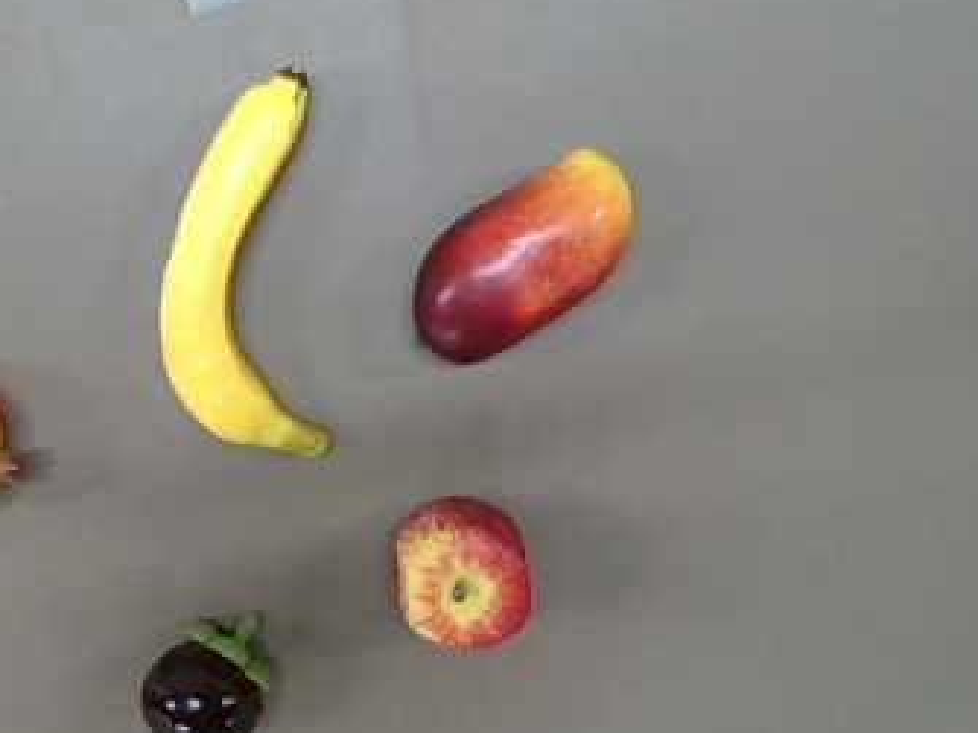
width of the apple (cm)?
6 centimetres

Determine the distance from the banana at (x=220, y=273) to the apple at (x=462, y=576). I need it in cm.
18 centimetres

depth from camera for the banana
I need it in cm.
54 centimetres

